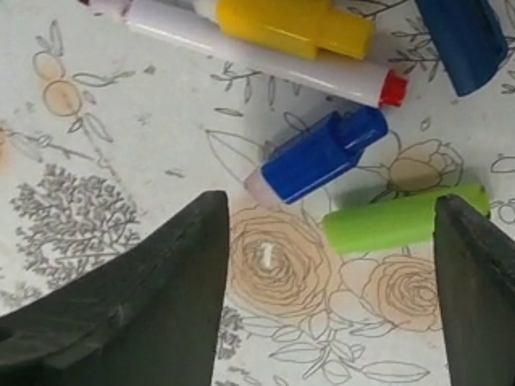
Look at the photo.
1. Look at the small blue cap at (x=320, y=154): is the dark blue cap at (x=467, y=41) to its left or its right in the photo? Return JSON.
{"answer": "right"}
2. Quick one: in the image, is the small blue cap at (x=320, y=154) down or up from the dark blue cap at (x=467, y=41)? Return JSON.
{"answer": "down"}
3. Is the width of the small blue cap at (x=320, y=154) smaller than 1 inch? Return JSON.
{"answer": true}
